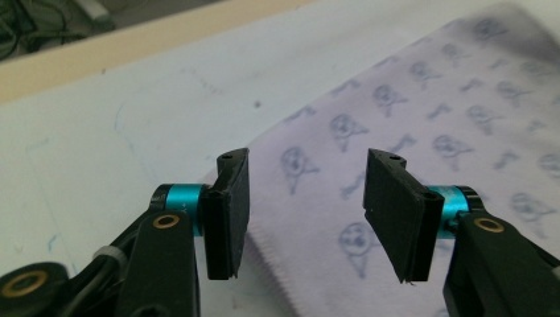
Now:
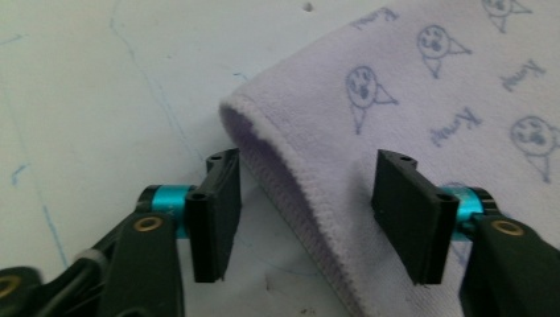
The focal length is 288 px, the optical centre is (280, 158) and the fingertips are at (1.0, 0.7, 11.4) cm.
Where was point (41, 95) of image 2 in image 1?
[66, 183]
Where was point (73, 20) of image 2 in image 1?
[87, 125]
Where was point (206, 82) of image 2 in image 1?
[187, 164]
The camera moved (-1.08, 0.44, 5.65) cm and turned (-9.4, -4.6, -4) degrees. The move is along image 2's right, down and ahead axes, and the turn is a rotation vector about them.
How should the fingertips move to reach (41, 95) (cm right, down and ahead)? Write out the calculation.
Match in image 1: (66, 183)
Lens distortion: small
Corrected for the turn = (66, 183) rotated by (9.4, 4.6, 4) degrees = (100, 122)
Shift in x = 100 - 41 = 59 px
Pixels from centre = 100 - 280 = -180 px
Depth = (focal length × move right - pixels from centre × move ahead) / shift = (288 × (-1.08) - (-180) × 5.65) / 59 = (-311.04 - (-1017)) / 59 = 705.96 / 59 = 12.0 cm
Right of the camera ≈ -10.1 cm
Down from the camera ≈ -2.7 cm
Offset = (right, down, depth) - fingertips = (-10.1, -2.7, 12.0) - (1.0, 0.7, 11.4) = (-11.1, -3.4, 0.6) cm
If I closed now, would that point be between the fingertips? no
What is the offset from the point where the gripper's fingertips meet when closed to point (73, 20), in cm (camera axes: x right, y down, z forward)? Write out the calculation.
Match in image 1: (87, 125)
Lens distortion: small
Corrected for the turn = (87, 125) rotated by (9.4, 4.6, 4) degrees = (117, 66)
Shift in y = 66 - 20 = 46 px
Pixels from centre = 66 - 158 = -92 px
Depth = (focal length × move down - pixels from centre × move ahead) / shift = (288 × 0.44 - (-92) × 5.65) / 46 = (126.72 - (-519.8)) / 46 = 646.52 / 46 = 14.1 cm
Right of the camera ≈ -10.3 cm
Down from the camera ≈ -6.9 cm
Offset = (right, down, depth) - fingertips = (-10.3, -6.9, 14.1) - (1.0, 0.7, 11.4) = (-11.3, -7.6, 2.7) cm
If I closed now, would that point be between the fingertips? no
